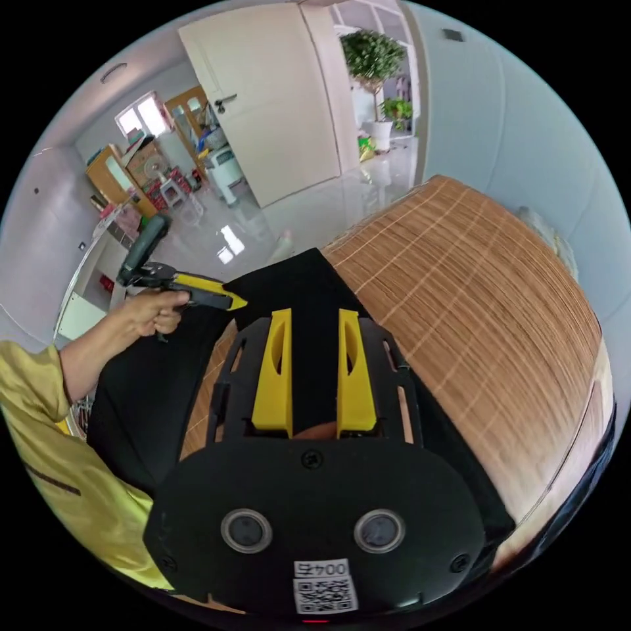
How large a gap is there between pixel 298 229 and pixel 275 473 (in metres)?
1.650

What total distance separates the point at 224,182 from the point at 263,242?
3.752 feet

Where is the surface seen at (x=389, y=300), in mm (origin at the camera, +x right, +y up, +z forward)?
(131, 38, 319)

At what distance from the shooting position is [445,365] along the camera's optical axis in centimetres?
25.5

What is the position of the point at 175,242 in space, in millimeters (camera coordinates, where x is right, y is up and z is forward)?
(-1933, 1059, 1904)

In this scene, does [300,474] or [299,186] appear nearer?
[300,474]

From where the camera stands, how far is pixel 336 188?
1.642 metres

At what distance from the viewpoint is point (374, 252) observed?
369 mm

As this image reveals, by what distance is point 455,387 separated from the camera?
0.237 meters

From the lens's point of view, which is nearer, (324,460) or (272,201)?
(324,460)

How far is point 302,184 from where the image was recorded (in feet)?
5.545

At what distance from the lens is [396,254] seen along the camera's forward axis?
0.355 metres

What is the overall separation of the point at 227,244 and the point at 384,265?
5.761ft

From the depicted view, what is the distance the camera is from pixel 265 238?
4.945 feet

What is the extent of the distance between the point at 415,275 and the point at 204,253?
78.44 inches

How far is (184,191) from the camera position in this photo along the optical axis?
261.2cm

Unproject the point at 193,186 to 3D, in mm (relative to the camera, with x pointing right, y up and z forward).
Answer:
(-2659, 2864, 2747)

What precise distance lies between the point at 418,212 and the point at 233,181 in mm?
2275

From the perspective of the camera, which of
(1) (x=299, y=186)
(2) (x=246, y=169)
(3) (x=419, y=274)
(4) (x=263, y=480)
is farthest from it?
(1) (x=299, y=186)

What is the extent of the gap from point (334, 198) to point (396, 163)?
127.7 centimetres

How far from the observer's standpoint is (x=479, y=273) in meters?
0.298

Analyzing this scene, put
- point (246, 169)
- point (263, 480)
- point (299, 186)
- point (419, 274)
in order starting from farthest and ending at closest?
point (299, 186) → point (246, 169) → point (419, 274) → point (263, 480)

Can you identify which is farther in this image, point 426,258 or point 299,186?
point 299,186
